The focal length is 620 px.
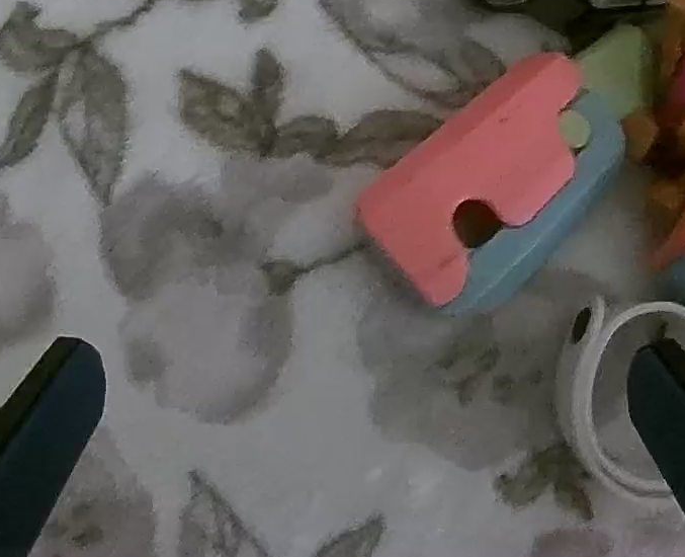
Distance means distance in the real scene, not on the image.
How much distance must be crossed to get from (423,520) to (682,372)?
85mm

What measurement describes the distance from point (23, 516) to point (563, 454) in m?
0.132

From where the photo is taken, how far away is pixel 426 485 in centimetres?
15.5

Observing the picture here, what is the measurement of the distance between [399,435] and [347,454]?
0.045 feet

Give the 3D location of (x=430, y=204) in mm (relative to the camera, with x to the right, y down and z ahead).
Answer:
(20, -17, 140)

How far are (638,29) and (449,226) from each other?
0.278ft

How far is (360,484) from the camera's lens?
15.4 cm

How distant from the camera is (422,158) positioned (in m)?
0.143

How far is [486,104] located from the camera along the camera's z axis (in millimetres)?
144

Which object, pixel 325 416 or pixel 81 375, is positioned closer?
pixel 81 375

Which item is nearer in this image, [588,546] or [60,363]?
[60,363]

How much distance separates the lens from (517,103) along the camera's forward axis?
5.62 inches

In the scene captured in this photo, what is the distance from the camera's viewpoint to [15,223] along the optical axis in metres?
0.152

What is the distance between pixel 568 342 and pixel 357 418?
0.057m

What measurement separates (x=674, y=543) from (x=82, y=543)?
6.61 inches

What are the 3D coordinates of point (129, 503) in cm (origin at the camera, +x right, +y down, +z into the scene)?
(-5.5, 6.1, 15.0)

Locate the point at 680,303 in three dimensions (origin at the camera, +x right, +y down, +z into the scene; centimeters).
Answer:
(8.7, 0.9, 14.5)

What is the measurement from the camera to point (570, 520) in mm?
157

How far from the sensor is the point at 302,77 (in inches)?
6.28

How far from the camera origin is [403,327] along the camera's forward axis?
15.7cm

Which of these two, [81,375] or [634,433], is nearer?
[81,375]
